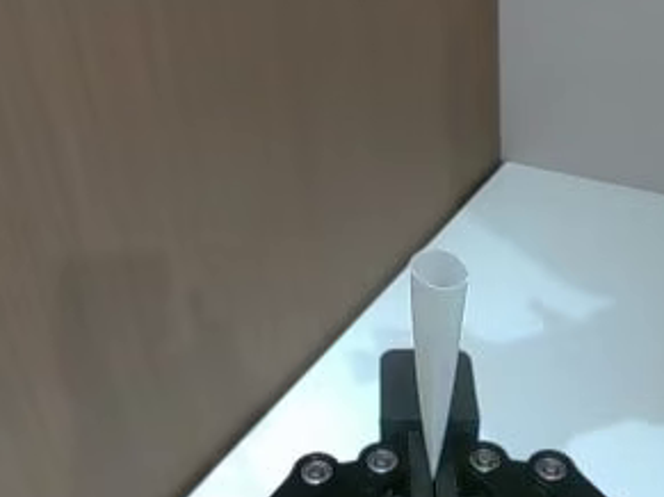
In this image, which is closer: the spot at pixel <478, 213> or the spot at pixel <131, 112>?
Options: the spot at pixel <131, 112> | the spot at pixel <478, 213>
the spot at pixel <131, 112>
What is the depth value of the spot at pixel <290, 245>?
Options: 0.306m | 0.572m
0.572m
Camera distance of the spot at pixel <516, 62>?
Options: 2.429m | 0.748m | 1.348m
0.748m
What's the range from the camera to the spot at pixel <163, 295>?
Options: 2.067m | 0.782m | 1.271m | 0.481m
0.481m
what's the real distance the spot at pixel <633, 345> to the spot at pixel <478, 213>
Options: 0.200m | 0.333m | 0.556m
0.200m
Distance, the spot at pixel <290, 245> to the spot at pixel <516, 62>?
Options: 0.145m | 0.298m
0.298m
What depth would a depth sensor at the camera report for the spot at pixel <633, 345>?
Options: 0.124m | 0.358m | 0.210m | 0.608m
0.608m
Need depth of the spot at pixel <420, 445> from the camera.
Options: 0.107m | 0.162m
0.162m
